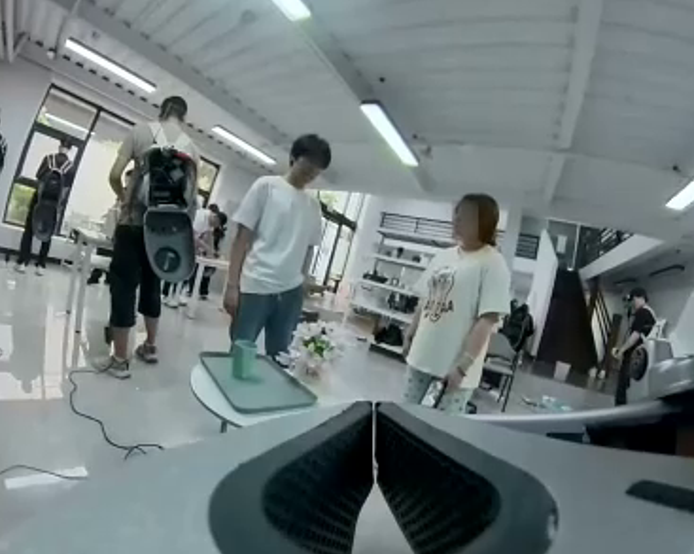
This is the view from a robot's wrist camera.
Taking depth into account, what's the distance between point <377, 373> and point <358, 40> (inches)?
~127.5 in.
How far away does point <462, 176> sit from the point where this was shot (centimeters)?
~394.0 cm.
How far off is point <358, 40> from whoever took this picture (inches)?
~76.2 in.
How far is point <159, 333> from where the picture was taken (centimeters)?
~252.9 cm.
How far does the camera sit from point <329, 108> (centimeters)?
~314.8 cm.
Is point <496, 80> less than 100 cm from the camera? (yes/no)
No.
